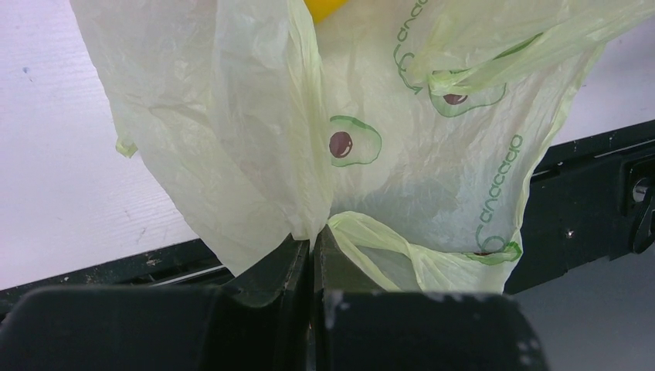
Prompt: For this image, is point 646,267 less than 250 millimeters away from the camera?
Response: No

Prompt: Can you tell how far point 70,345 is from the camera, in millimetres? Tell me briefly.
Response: 30 millimeters or so.

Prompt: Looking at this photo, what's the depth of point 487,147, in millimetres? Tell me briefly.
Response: I'd estimate 269 millimeters.

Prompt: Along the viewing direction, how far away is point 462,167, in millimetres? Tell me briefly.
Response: The camera is 276 millimeters from point 462,167.

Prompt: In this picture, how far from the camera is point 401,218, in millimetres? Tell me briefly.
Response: Roughly 291 millimeters.

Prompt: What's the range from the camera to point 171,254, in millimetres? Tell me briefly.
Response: Somewhere near 285 millimeters.

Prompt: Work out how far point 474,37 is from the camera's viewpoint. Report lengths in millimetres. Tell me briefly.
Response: About 277 millimeters from the camera.

